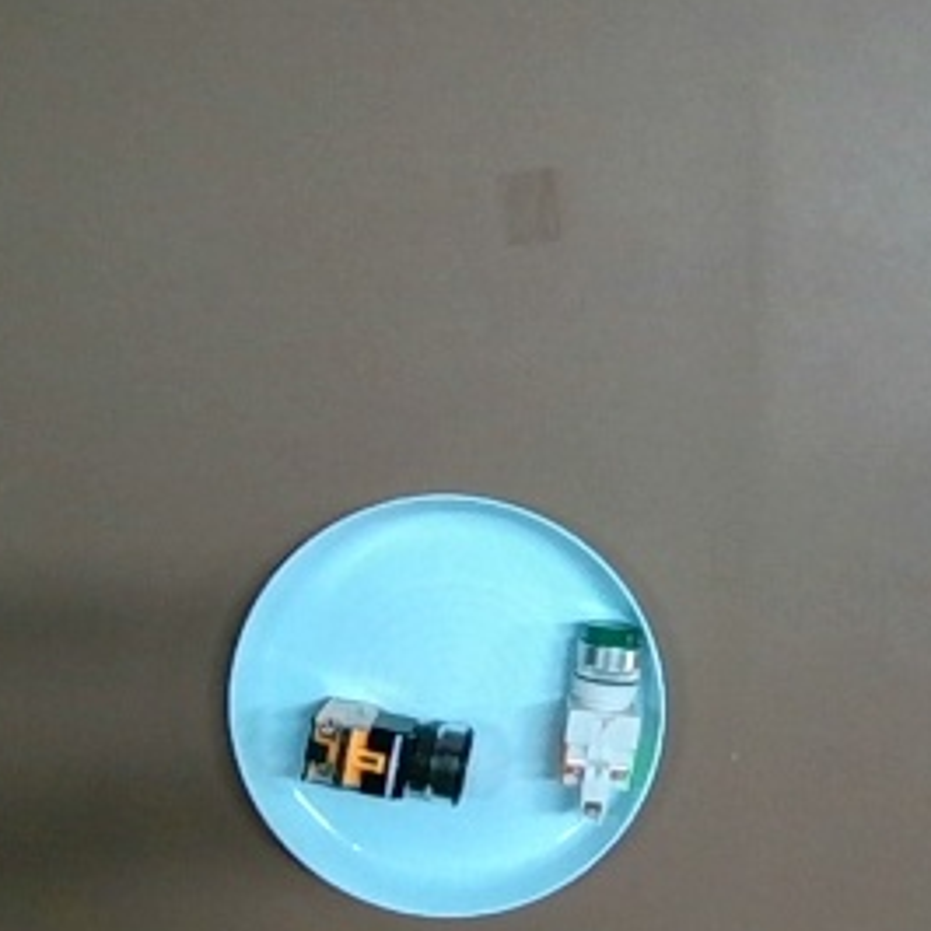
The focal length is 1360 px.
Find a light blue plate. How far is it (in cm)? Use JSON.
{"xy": [428, 603], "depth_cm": 58.8}
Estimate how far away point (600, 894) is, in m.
0.61
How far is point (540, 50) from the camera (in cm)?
55.9
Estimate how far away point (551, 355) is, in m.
0.58
